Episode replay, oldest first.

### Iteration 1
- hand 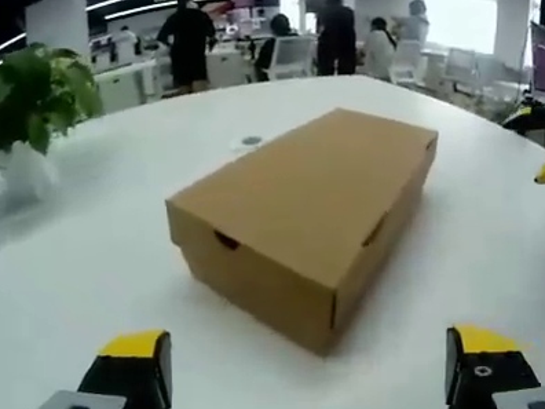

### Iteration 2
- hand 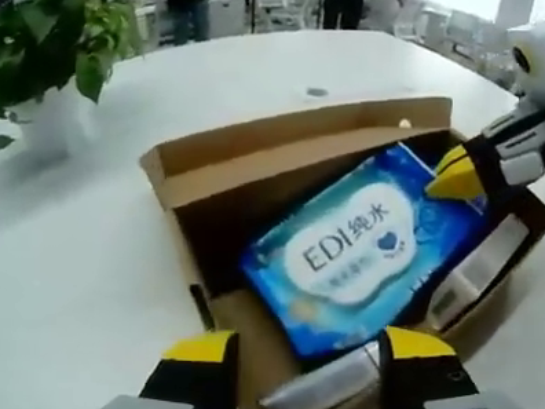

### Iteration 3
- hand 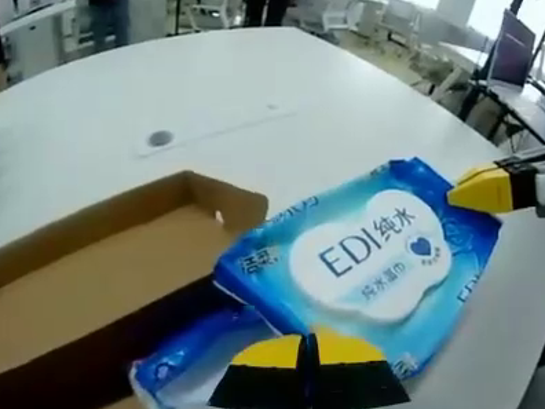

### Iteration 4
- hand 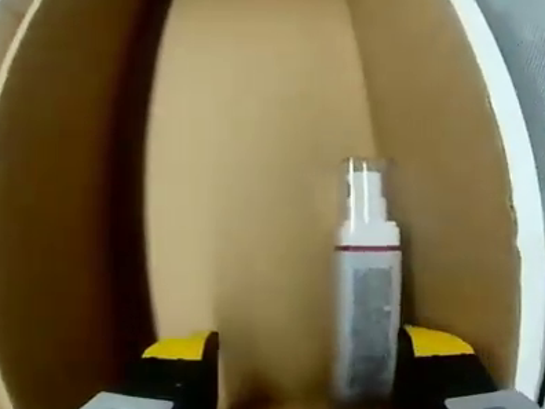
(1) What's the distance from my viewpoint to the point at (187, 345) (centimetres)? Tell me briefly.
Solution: Close to 9.3 centimeters.
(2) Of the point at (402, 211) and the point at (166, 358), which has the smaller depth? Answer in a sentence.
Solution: That's the point at (166, 358).
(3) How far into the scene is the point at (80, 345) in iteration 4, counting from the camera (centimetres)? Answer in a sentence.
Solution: Its depth is about 9.0 centimeters.
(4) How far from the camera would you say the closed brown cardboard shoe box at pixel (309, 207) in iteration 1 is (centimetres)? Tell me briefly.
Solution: Looks like 20.7 centimeters.
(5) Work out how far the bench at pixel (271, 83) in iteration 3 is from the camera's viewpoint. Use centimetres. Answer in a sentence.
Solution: The bench at pixel (271, 83) in iteration 3 sits about 60.3 centimeters away.
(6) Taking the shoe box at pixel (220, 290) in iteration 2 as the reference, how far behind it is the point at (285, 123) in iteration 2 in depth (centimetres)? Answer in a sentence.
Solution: The point at (285, 123) in iteration 2 is farther by 12.5 centimeters.
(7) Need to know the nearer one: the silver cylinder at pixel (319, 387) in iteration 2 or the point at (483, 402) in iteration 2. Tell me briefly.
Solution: Going with the point at (483, 402) in iteration 2.
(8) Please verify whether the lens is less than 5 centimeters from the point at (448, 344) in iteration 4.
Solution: No.
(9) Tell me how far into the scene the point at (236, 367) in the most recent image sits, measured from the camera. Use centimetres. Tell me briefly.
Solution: Looks like 13.1 centimeters.
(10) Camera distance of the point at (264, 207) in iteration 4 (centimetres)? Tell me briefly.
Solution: 14.4 centimeters from the camera.
